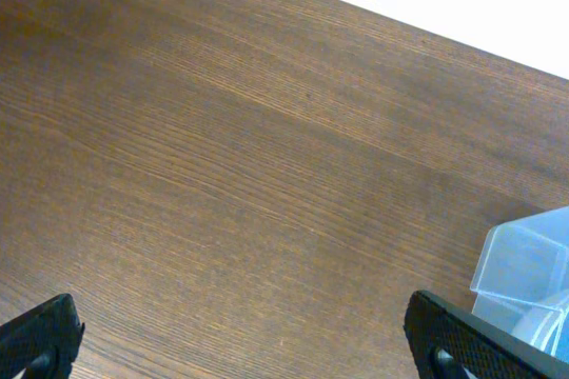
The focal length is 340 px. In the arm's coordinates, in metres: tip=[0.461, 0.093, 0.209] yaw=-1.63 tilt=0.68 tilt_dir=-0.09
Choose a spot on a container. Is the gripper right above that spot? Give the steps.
Container: pixel (527, 279)
Going straight down, the gripper lands at: (239, 282)
Gap right in the picture ~ 0.259 m
Gap up in the picture ~ 0.003 m
Picture right, in the arm's axes = (cos(yaw), sin(yaw)) = (cos(-1.63), sin(-1.63)) = (-0.059, -0.998)
Picture up, in the arm's axes = (-sin(yaw), cos(yaw)) = (0.998, -0.059)
Move = gap right * picture right + gap up * picture up = 0.259 * (-0.059, -0.998) + 0.003 * (0.998, -0.059) = (-0.012, -0.259) m
Goal = tip + move = (0.461, 0.093) + (-0.012, -0.259) = (0.449, -0.166) m
Length of the move = sqrt((-0.012)**2 + (-0.259)**2) = 0.259 m
Lined up (within 0.02 m)? 0.259 >= 0.02, so no
